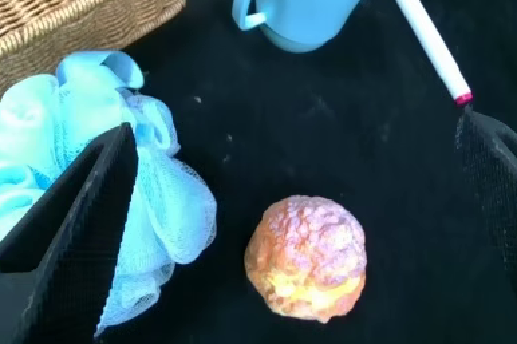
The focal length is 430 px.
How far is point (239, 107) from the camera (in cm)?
32.5
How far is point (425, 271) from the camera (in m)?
0.309
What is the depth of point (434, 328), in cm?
29.4
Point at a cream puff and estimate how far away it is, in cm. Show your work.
Position in the image: (306, 257)
Endpoints: (298, 317), (315, 196)
Apparent size = sqrt((315 - 298)^2 + (317 - 196)^2) = 122 px
True size ≈ 7.3 cm
Depth = focal length * true size / apparent size = 430 * 7.3 / 122 = 25.7 cm
